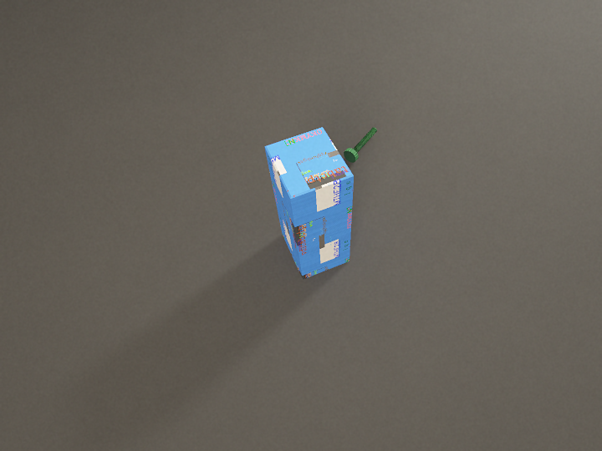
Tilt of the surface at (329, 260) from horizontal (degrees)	90
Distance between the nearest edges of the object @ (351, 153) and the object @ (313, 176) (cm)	5.8
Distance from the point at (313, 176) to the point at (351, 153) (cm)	12.4
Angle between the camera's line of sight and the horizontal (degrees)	56
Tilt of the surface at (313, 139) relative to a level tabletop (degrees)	0
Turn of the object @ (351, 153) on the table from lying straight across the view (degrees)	52
